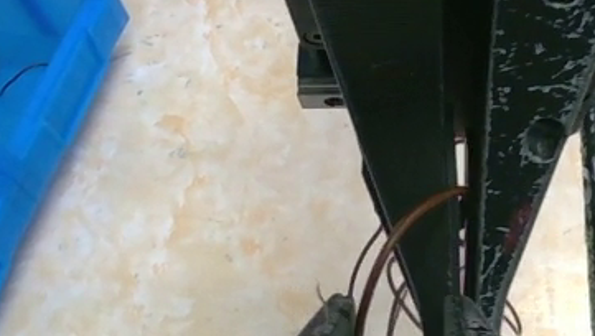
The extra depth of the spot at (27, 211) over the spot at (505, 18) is 0.344 m.
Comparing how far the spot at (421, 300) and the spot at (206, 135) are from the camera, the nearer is the spot at (421, 300).
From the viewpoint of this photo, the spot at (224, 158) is 0.488 m away.
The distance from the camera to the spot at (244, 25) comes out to 0.545 m.
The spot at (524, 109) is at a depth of 0.127 m.
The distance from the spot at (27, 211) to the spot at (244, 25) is 0.202 m.
